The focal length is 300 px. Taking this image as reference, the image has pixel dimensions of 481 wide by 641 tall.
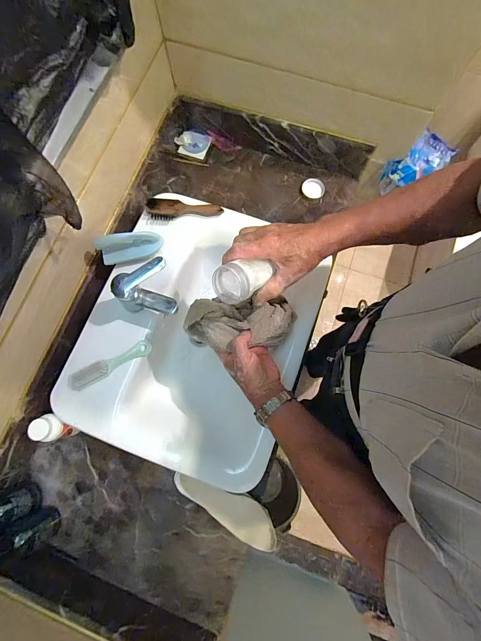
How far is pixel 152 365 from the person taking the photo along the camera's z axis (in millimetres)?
684

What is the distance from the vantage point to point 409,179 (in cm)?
77.7

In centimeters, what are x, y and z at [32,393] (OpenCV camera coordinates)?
(-42.0, 14.7, 60.6)

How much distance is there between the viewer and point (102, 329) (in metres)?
0.614

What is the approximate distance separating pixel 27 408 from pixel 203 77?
812 millimetres

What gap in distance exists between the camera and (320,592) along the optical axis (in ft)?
3.306

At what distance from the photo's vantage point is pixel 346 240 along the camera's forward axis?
16.35 inches

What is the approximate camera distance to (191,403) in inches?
26.10

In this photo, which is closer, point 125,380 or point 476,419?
point 476,419

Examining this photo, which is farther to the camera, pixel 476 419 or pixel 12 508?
pixel 12 508

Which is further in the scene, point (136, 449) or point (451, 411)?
point (136, 449)

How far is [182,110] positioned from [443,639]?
3.243ft

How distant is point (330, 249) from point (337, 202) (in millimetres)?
432

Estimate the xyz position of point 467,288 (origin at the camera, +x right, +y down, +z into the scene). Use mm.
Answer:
(190, -27, 251)

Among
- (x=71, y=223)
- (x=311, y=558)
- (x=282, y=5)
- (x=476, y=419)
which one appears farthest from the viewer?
(x=311, y=558)

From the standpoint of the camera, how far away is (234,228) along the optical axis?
672 millimetres

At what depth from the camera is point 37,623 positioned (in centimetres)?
49.6

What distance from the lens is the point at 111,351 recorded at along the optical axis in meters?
0.601

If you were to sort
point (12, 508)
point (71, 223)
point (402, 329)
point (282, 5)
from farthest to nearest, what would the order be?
point (12, 508)
point (282, 5)
point (71, 223)
point (402, 329)

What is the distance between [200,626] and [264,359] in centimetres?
54.3

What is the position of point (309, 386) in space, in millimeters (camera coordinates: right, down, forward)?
(293, 279, 1276)

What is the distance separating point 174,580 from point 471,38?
1130 mm

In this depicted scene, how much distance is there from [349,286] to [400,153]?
77.8 cm
